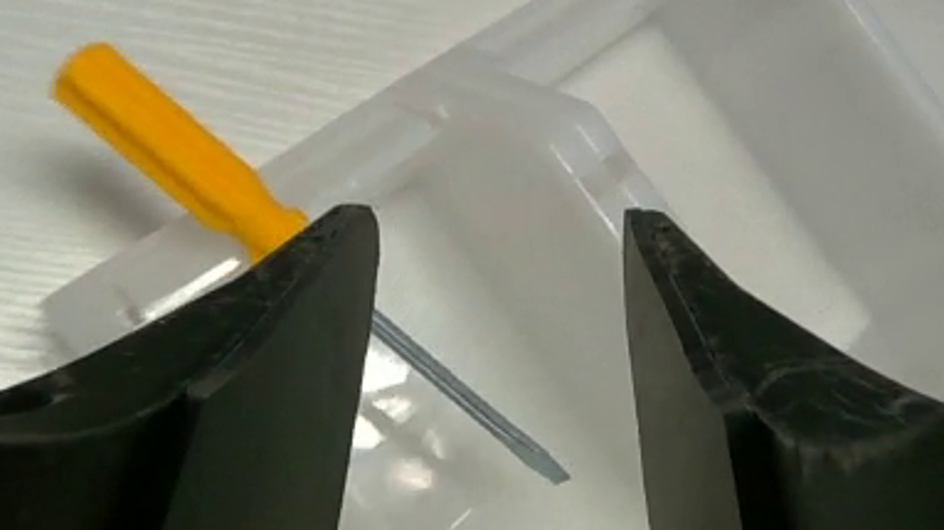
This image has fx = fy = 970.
<question>Along the gripper's pointing direction, how far is the fingertip plane from the white four-compartment tray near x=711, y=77? No need to be exact. Use a full sentence.</question>
<answer>The along-axis distance from the fingertips to the white four-compartment tray works out to 158 millimetres.</answer>
<question>L/R offset to the white four-compartment tray from the tips? No need to be exact. Use a full sentence.</question>
<answer>The side offset from the fingertips to the white four-compartment tray works out to 70 millimetres to the right.</answer>
